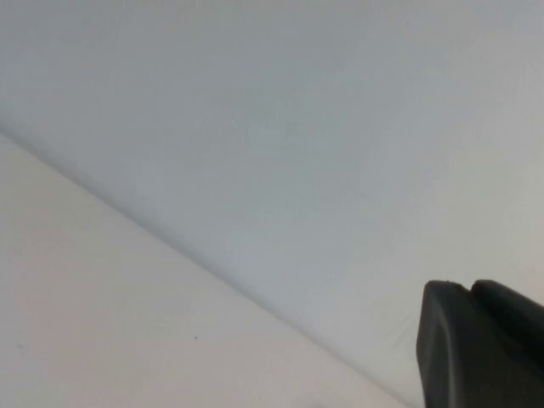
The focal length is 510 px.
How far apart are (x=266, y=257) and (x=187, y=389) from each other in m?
0.240

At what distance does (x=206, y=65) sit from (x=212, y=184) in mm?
141

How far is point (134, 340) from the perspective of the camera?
1.578 ft

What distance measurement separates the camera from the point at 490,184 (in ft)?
2.076

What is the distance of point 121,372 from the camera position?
16.57 inches

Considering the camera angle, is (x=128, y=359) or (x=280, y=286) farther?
(x=280, y=286)

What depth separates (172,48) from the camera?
549 millimetres

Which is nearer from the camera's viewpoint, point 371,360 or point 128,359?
point 128,359

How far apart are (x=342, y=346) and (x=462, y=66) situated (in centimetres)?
41.3

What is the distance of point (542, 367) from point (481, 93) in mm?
562

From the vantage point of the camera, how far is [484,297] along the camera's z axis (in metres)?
0.103

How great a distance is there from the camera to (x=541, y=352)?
0.083 metres

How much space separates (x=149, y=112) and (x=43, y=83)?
0.375ft

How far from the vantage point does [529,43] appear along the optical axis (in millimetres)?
555

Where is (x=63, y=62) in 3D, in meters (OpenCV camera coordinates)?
(-0.216, -0.158, 0.553)

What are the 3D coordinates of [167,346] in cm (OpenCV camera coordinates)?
(-9.9, 13.5, 51.3)

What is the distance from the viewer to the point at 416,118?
59.0 cm

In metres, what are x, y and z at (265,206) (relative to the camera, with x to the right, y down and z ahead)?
(-0.001, -0.005, 0.641)

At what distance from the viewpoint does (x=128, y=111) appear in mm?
580

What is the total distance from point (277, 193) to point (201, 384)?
0.246m

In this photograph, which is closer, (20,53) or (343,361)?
(20,53)
